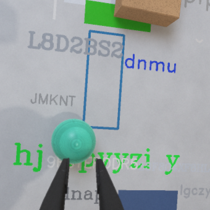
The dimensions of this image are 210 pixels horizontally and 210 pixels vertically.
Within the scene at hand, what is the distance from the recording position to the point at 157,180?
26.4 centimetres

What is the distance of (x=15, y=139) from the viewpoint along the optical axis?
0.742 ft

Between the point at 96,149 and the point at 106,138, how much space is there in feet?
0.05

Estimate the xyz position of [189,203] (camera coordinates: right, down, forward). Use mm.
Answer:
(98, 114, 274)

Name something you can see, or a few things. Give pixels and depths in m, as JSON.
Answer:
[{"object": "ball", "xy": [73, 141], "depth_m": 0.199}]

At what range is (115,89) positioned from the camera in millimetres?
254

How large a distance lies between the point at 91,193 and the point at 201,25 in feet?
0.75

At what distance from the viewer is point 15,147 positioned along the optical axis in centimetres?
22.6

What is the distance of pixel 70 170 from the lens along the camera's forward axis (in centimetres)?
24.0

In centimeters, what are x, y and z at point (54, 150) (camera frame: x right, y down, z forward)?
(-4.7, 4.2, 20.8)

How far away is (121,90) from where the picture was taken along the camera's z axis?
256 mm

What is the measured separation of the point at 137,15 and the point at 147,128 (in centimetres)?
12.1

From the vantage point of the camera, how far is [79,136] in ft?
0.66

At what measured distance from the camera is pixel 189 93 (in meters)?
0.28

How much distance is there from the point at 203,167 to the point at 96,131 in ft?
0.45
